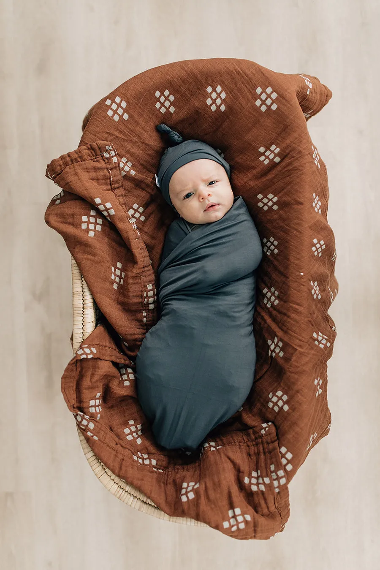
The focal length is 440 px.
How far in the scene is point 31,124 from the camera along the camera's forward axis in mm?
1299

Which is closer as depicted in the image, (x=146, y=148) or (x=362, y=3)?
(x=146, y=148)

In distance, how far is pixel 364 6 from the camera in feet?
4.39

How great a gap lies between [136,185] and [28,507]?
3.20ft

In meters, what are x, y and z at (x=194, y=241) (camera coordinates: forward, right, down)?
(1.04, 0.01, -0.10)

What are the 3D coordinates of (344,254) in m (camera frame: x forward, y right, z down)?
(1.33, 0.47, -0.09)

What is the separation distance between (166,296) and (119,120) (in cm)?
42

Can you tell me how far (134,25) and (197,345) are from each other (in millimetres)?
977

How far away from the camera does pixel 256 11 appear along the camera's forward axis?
1.32 m

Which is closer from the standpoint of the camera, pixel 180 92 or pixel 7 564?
pixel 180 92

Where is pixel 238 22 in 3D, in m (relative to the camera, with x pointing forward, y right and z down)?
(1.31, 0.15, -0.79)

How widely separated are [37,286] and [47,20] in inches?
31.3

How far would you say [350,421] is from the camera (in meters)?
1.31

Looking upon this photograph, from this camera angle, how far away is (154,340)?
101cm

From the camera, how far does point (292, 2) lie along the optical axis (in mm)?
1329

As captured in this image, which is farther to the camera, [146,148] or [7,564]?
[7,564]

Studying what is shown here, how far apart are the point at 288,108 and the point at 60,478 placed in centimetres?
117

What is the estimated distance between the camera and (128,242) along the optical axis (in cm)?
101

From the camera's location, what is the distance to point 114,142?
1.02m

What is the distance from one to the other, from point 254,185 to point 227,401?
1.68ft

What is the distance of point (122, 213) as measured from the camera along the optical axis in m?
1.01
